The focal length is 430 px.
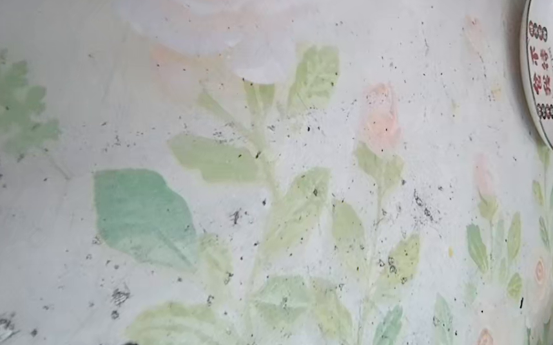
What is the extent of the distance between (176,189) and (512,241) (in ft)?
1.187

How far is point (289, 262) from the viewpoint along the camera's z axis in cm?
23.5

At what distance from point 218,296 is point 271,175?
0.058 meters

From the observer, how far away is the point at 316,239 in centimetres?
24.7

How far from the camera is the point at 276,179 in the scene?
231 millimetres

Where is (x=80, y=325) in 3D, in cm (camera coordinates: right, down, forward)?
(-6.6, 4.9, 17.7)

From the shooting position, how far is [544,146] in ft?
1.611

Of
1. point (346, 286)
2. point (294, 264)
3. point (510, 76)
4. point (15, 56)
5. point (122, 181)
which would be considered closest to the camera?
point (15, 56)

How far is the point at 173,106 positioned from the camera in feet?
0.648

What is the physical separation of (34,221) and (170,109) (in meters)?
0.061

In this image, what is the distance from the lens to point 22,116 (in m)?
0.166

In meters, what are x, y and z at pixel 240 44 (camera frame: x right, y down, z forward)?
(-0.016, -0.060, 0.219)

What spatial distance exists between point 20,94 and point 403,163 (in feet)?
0.730

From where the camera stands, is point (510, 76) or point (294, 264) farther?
point (510, 76)

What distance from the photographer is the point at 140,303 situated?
189 mm

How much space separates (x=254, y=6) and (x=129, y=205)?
0.355 feet

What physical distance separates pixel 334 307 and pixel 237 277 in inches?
2.71

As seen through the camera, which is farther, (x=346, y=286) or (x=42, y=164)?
(x=346, y=286)

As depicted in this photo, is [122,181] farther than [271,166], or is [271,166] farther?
[271,166]

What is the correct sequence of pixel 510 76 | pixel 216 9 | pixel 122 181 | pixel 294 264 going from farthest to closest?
pixel 510 76 > pixel 294 264 > pixel 216 9 > pixel 122 181

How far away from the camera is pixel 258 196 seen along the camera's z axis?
22.5 cm

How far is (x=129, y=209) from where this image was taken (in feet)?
0.614

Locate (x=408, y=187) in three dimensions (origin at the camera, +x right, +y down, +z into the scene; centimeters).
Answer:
(9.6, 1.0, 30.3)
